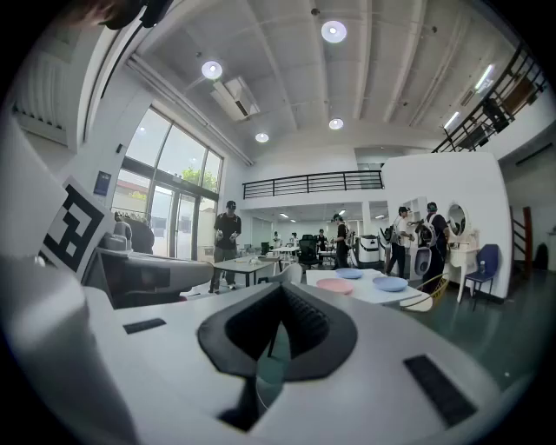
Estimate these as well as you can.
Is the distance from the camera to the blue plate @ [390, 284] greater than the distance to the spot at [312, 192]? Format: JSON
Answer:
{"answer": false}
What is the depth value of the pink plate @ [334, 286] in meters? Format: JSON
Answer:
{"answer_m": 0.80}
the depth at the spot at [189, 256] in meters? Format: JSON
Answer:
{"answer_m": 3.48}
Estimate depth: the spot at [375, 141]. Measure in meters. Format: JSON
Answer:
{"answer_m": 4.38}
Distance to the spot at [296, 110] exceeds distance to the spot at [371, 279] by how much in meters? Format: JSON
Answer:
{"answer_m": 3.51}
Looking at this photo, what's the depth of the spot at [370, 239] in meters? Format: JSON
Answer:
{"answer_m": 3.45}
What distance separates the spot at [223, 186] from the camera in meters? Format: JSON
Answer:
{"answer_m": 4.73}
